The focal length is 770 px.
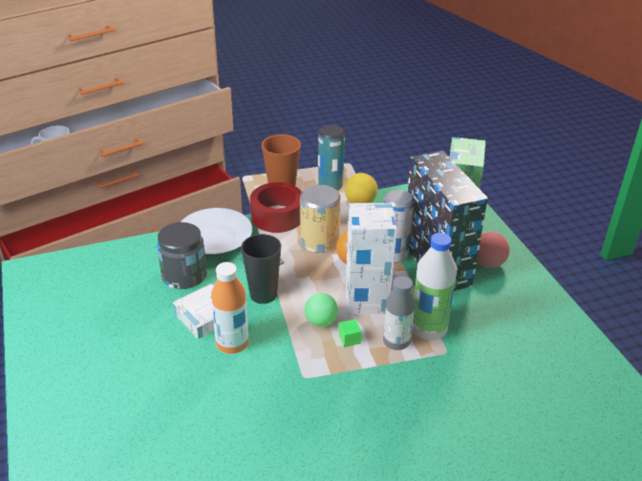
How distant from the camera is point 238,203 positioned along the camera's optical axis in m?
2.774

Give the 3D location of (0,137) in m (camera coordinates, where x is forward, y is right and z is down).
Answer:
(2.388, -1.004, -0.322)

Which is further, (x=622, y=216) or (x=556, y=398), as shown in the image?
(x=622, y=216)

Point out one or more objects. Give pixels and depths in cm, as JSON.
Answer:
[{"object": "jar", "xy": [181, 255], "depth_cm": 130.9}, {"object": "bottle", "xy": [434, 289], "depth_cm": 120.1}, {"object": "cup", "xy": [262, 267], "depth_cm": 127.0}]

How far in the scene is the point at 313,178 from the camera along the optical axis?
1643 mm

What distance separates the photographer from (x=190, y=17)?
2.406m

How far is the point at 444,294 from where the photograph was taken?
121.0 cm

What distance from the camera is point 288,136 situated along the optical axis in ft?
5.134

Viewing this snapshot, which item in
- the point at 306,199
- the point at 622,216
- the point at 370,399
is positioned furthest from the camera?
the point at 622,216

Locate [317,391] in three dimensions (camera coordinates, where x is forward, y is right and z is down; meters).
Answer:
(1.179, -0.005, 0.233)

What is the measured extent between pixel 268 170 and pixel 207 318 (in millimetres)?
402

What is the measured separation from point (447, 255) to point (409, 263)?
0.795 feet

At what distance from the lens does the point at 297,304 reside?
1.331 meters

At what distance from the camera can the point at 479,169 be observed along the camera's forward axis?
142.6 cm

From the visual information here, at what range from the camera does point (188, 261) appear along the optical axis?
131.7cm

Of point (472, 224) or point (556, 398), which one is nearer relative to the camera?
point (556, 398)

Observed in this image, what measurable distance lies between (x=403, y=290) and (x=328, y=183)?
0.466 m

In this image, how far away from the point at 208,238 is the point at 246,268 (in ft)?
0.677
